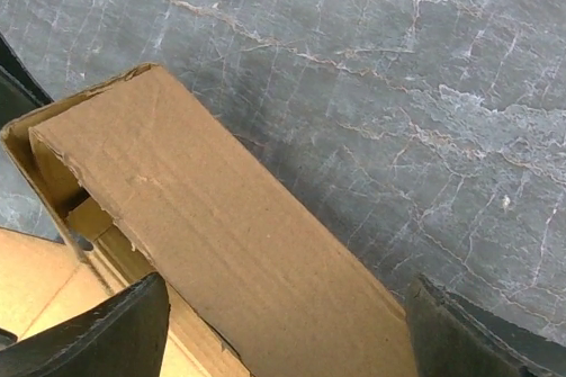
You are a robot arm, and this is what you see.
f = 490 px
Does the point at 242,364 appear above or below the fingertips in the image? Below.
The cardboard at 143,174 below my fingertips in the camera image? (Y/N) N.
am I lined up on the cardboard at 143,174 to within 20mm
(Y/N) N.
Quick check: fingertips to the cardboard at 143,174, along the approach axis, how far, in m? 0.023
